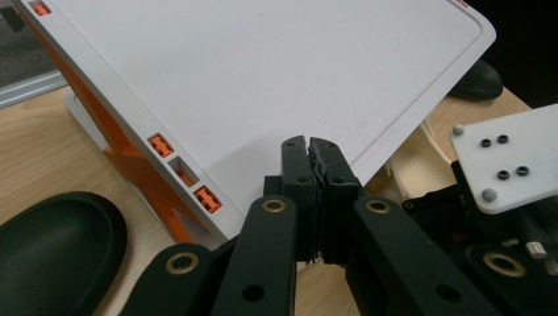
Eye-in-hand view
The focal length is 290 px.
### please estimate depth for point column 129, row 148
Approximately 15.6 centimetres.

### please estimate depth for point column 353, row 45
Approximately 15.9 centimetres.

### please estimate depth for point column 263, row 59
Approximately 13.8 centimetres.

